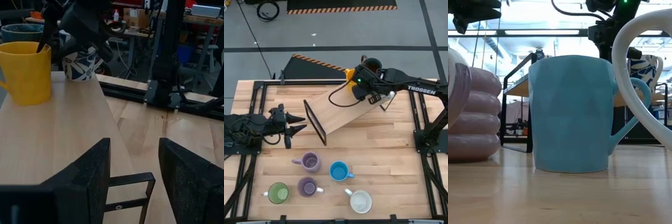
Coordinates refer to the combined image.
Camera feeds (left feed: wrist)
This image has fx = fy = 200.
Is the blue-patterned white mug seen at 80,64 further left than the gripper is? Return a boolean.
Answer:
True
Project the fingertip-to-blue-patterned white mug seen at 80,64 vector onto the approach axis: how long is it?
Answer:
0.37 m.
